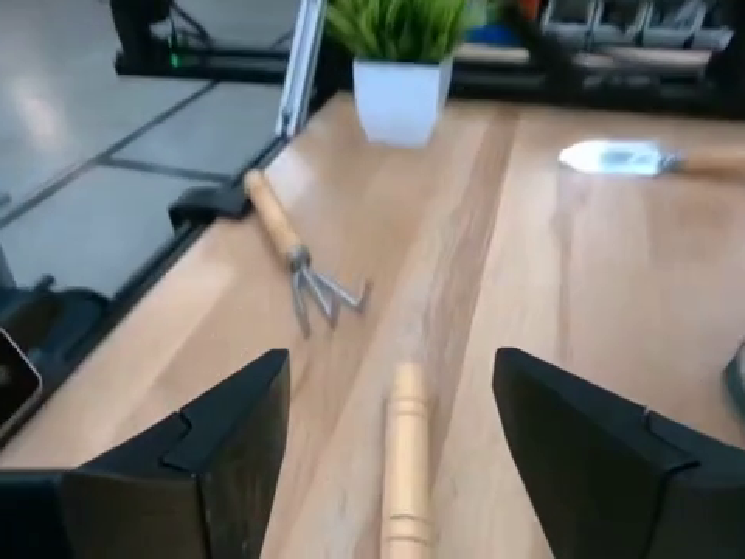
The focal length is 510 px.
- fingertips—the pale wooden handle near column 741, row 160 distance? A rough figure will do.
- Approximately 379mm
